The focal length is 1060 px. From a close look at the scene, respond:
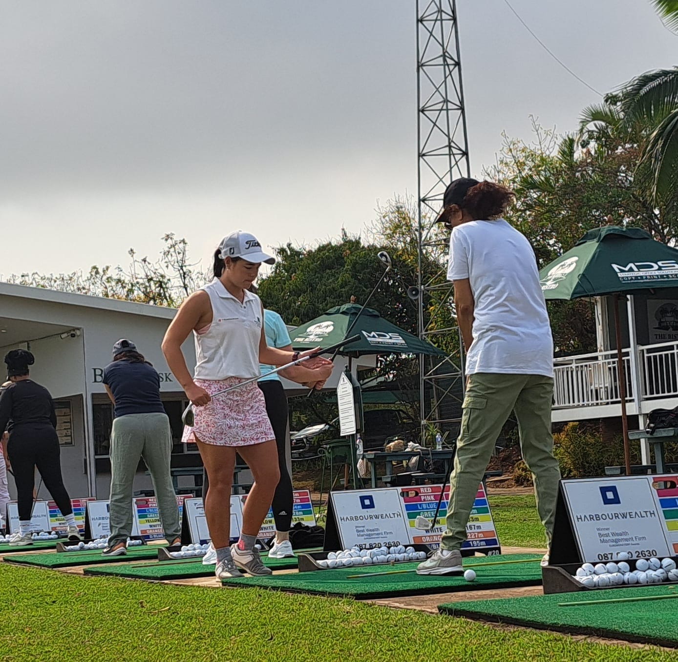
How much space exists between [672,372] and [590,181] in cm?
988

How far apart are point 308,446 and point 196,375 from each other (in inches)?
668

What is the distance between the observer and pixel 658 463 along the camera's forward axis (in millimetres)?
10234

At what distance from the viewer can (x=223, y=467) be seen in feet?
18.3

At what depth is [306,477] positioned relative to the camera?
33406mm

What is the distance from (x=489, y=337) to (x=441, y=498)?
4.46ft

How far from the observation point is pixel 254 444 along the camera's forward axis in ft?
18.7

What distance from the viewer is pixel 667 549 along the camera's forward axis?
4715 mm

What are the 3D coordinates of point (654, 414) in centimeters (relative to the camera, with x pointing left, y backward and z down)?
(-312, -1050, 83)

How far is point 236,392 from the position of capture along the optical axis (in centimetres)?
566

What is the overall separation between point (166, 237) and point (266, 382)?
134ft

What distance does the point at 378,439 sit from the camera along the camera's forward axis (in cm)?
3334

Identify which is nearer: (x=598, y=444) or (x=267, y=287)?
(x=598, y=444)

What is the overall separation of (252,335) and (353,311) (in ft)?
27.7

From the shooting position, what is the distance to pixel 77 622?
415cm

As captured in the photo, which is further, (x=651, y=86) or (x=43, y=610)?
(x=651, y=86)

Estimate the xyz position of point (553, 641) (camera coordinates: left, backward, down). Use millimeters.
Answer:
(-614, -3029, 887)

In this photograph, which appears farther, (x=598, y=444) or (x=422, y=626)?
(x=598, y=444)

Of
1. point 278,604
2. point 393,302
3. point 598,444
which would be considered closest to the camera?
point 278,604

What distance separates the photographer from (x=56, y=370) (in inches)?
755

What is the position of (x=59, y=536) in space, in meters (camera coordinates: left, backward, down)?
(3.02, -11.47, 2.23)

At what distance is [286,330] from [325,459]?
11.5 meters

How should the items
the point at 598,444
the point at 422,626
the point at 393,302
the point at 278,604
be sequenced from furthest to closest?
the point at 393,302 > the point at 598,444 > the point at 278,604 > the point at 422,626
